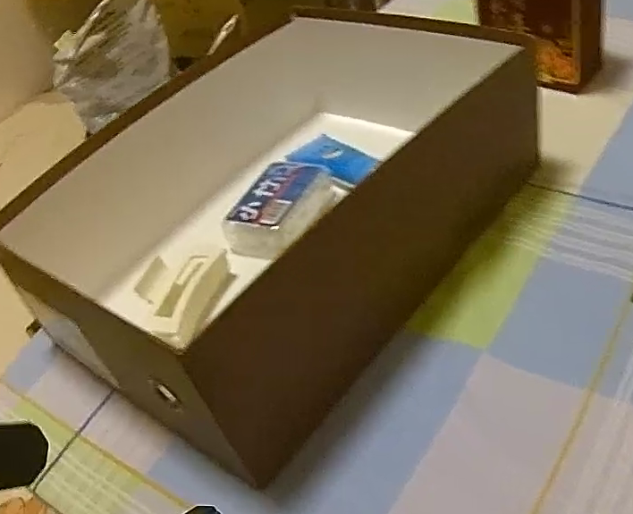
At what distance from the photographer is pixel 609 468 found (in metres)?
0.312

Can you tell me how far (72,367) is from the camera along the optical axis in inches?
18.60

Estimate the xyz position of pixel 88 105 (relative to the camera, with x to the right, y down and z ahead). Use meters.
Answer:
(-0.461, -0.310, 1.269)

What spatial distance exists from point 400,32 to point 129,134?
22.9 centimetres

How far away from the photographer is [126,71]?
1296 mm

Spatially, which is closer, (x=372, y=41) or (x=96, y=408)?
(x=96, y=408)

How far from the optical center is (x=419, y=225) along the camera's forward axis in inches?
15.73

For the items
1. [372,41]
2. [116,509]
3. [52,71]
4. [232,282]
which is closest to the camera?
[116,509]

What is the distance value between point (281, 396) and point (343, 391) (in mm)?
59

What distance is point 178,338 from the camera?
43.4 centimetres

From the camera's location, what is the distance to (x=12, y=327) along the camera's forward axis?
1004mm

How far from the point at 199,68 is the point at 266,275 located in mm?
293

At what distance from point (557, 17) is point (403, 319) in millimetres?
323

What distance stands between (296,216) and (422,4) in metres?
0.447

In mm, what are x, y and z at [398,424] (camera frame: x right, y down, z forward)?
(46, 95, 369)

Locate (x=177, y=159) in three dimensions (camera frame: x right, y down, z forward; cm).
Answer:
(-11.7, -8.2, 54.9)

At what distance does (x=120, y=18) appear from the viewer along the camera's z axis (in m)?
1.239

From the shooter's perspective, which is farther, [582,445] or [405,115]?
[405,115]

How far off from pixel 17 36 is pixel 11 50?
4.2cm

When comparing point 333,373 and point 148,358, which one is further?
point 333,373

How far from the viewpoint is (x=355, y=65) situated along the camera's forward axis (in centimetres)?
58.1

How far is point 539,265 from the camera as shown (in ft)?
1.428

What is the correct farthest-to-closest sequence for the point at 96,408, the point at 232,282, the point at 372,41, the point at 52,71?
the point at 52,71
the point at 372,41
the point at 232,282
the point at 96,408
